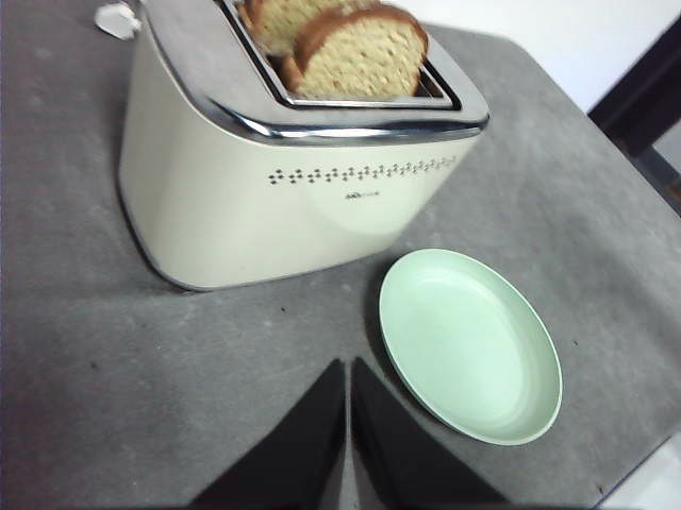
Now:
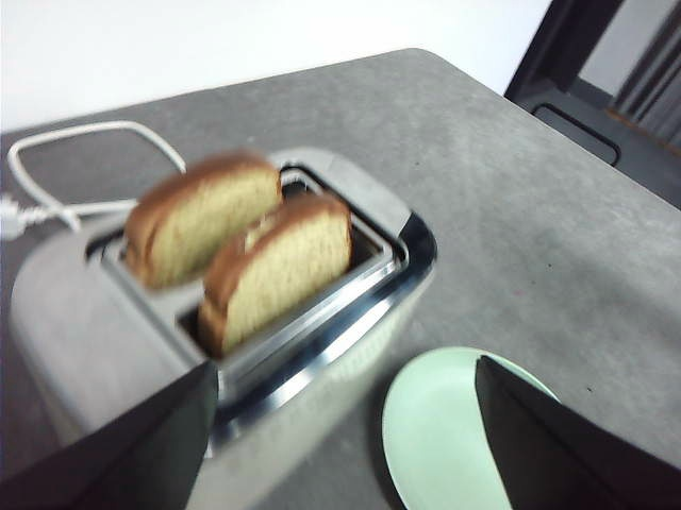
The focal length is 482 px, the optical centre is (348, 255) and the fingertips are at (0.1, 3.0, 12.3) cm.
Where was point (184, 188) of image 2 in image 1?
out of view
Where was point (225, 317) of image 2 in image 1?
[303, 71]
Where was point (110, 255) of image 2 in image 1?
[226, 1]
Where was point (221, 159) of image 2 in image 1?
out of view
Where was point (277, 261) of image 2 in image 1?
[360, 44]
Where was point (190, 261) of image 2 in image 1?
[285, 36]
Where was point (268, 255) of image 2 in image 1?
[355, 34]
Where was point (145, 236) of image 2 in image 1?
out of view
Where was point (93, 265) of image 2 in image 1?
[213, 2]
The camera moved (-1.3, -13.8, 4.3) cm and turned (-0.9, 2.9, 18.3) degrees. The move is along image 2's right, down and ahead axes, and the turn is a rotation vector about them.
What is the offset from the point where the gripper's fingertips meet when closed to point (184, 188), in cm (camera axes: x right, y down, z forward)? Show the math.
Match in image 1: out of view, so can't triangulate
Depth by eye ≈ 26.2 cm
Right of the camera = (x - centre x) * depth / focal length = (184 - 348) * 26.2 / 482 = -8.9 cm
Down from the camera = (y - centre y) * depth / focal length = (188 - 255) * 26.2 / 482 = -3.6 cm
From the fingertips = (right, down, depth) - fingertips = (-8.9, -3.6, 26.2) - (0.1, 3.0, 12.3) = (-9.0, -6.6, 13.9) cm
Between the fingers? no
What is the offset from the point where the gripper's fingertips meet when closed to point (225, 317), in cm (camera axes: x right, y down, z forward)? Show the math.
Match in image 1: (303, 71)
Lens distortion: small
Without the rotation = (303, 71) rotated by (0.9, -2.9, -18.3) degrees = (221, 88)
Parallax in y = 88 - 317 = -229 px
Pixels from centre = 88 - 255 = -167 px
Depth = (focal length * move down - pixels from centre * move ahead) / parallax = (482 * (-13.8) - (-167) * 4.3) / (-229) = (-6651.6 - (-718.1)) / (-229) = -5933.5 / (-229) = 25.9 cm
Right of the camera = (x - centre x) * depth / focal length = (225 - 348) * 25.9 / 482 = -6.6 cm
Down from the camera = (y - centre y) * depth / focal length = (317 - 255) * 25.9 / 482 = 3.3 cm
From the fingertips = (right, down, depth) - fingertips = (-6.6, 3.3, 25.9) - (0.1, 3.0, 12.3) = (-6.7, 0.3, 13.6) cm
Between the fingers? no
